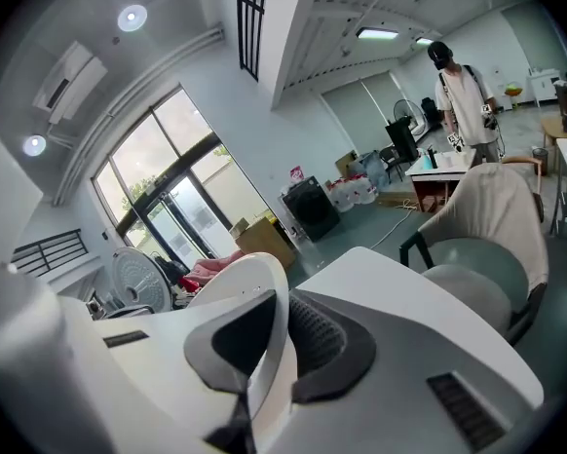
What's the camera depth reading for the point at column 384, row 230?
A. 0.93 m
B. 1.53 m
B
Can you see whether the point at column 320, row 205 or the point at column 409, row 214 is farther from the camera?
A. the point at column 320, row 205
B. the point at column 409, row 214
A
Camera-to-point at column 304, row 156 range?
A. 1.85 m
B. 2.85 m
C. 1.21 m
B
